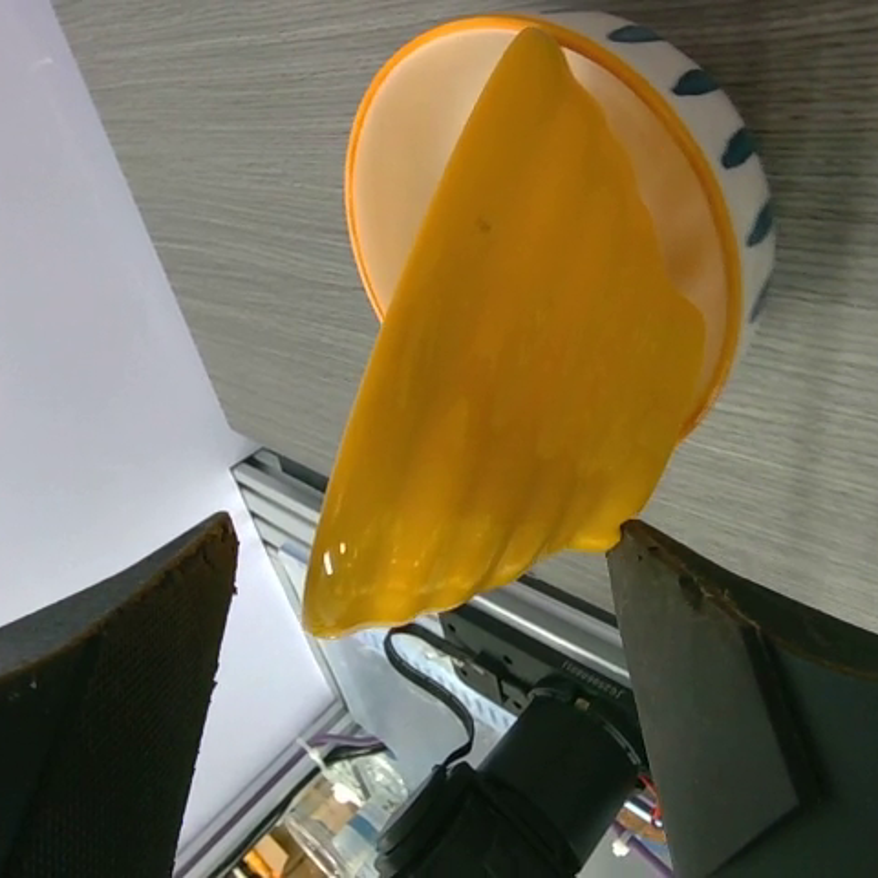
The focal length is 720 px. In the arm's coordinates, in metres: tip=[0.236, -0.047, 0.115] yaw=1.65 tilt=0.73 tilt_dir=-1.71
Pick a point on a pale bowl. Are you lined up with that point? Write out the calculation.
Pale bowl: pixel (739, 165)
Spot straight below the gripper: (668, 323)
Offset right in the image ≈ 0.022 m
Offset up in the image ≈ 0.064 m
Image right, in the arm's axes = (cos(yaw), sin(yaw)) = (cos(1.65), sin(1.65)) = (-0.079, 0.997)
Image up, in the arm's axes = (-sin(yaw), cos(yaw)) = (-0.997, -0.079)
Move = offset right × image right + offset up × image up = 0.022 × (-0.079, 0.997) + 0.064 × (-0.997, -0.079) = (-0.066, 0.017) m
Target = tip + move = (0.236, -0.047) + (-0.066, 0.017) = (0.170, -0.030) m
Length of the move = √((-0.066)² + 0.017²) = 0.068 m
Lined up (within 0.02 m)? 0.068 ≥ 0.02, so no
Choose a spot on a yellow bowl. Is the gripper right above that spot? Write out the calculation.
Yellow bowl: pixel (416, 156)
Spot straight below the gripper: (668, 323)
Offset right in the image ≈ -0.045 m
Offset up in the image ≈ 0.053 m
Image right, in the arm's axes = (cos(yaw), sin(yaw)) = (cos(1.65), sin(1.65)) = (-0.079, 0.997)
Image up, in the arm's axes = (-sin(yaw), cos(yaw)) = (-0.997, -0.079)
Move = offset right × image right + offset up × image up = -0.045 × (-0.079, 0.997) + 0.053 × (-0.997, -0.079) = (-0.049, -0.049) m
Target = tip + move = (0.236, -0.047) + (-0.049, -0.049) = (0.187, -0.096) m
Length of the move = √((-0.049)² + (-0.049)²) = 0.069 m
Lined up (within 0.02 m)? 0.069 ≥ 0.02, so no
